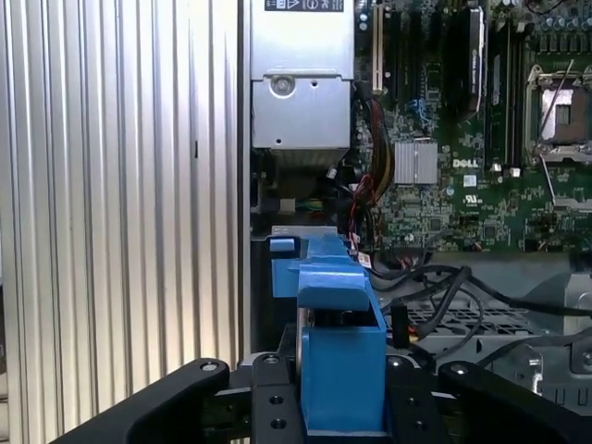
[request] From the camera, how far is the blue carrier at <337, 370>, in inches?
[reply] Depth: 4.0 in.
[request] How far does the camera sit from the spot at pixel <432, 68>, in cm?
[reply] About 37.4 cm from the camera.
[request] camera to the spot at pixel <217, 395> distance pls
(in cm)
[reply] I'd estimate 10.3 cm.
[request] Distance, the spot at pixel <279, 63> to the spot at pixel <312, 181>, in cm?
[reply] Around 15.9 cm.
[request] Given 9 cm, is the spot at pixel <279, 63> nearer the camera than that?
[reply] no
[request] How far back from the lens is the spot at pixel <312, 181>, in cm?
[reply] Around 37.5 cm.
